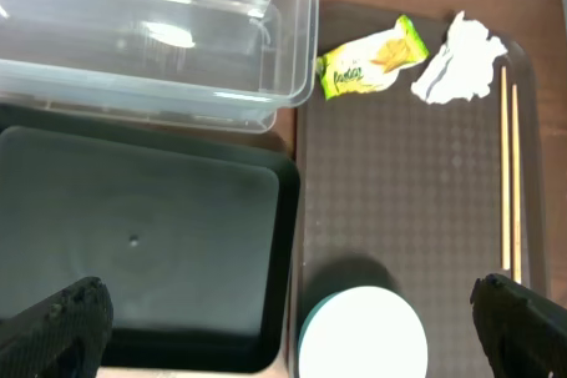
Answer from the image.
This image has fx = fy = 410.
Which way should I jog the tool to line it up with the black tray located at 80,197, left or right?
left
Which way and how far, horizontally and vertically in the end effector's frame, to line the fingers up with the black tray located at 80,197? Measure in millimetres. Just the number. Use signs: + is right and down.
[-181, 115]
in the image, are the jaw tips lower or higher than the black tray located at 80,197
lower
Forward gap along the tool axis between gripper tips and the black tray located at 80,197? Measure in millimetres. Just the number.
224
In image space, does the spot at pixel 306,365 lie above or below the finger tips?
below
